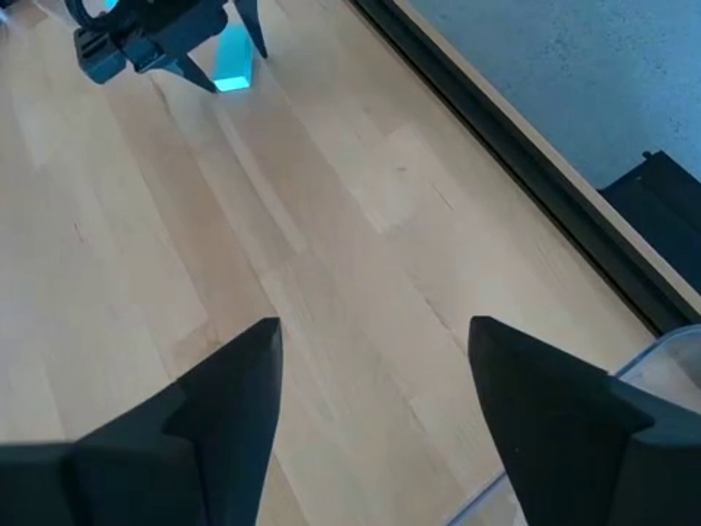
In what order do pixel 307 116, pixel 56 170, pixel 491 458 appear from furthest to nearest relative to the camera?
pixel 56 170
pixel 307 116
pixel 491 458

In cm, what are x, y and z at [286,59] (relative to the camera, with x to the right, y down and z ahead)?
(-5.8, -18.5, 42.8)

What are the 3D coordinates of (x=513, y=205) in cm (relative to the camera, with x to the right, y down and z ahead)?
(11.5, -4.1, 33.9)

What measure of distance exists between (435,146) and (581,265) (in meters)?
0.136

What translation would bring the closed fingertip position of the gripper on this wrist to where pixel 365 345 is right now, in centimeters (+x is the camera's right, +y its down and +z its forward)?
(0.3, 3.9, 22.0)

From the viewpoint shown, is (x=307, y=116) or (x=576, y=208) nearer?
(x=576, y=208)

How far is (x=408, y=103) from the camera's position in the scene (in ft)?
1.263

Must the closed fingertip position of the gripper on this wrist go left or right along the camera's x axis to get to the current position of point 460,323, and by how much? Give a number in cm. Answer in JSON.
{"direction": "right", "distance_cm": 6.6}

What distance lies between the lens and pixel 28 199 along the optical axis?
1.451 ft

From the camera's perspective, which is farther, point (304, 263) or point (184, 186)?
point (184, 186)

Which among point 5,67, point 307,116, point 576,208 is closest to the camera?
point 576,208

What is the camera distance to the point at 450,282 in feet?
1.086

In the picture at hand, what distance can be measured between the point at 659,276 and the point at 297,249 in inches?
9.53

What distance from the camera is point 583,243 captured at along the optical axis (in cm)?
31.6

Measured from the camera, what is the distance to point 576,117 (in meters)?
1.196

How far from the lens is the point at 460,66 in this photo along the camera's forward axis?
36.9cm

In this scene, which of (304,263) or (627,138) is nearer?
(304,263)

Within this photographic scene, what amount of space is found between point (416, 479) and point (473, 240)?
163 millimetres

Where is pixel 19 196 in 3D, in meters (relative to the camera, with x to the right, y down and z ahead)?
(-0.320, -0.064, 0.446)

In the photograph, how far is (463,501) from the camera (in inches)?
11.28

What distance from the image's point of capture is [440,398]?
12.13 inches

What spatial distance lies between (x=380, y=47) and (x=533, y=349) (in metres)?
0.380

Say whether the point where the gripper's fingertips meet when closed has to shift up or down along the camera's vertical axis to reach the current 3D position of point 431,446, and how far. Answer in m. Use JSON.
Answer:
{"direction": "down", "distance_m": 0.097}

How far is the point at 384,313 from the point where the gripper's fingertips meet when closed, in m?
0.226

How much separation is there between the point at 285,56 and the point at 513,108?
0.210 meters

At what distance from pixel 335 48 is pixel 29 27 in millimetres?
376

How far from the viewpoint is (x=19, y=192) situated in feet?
1.470
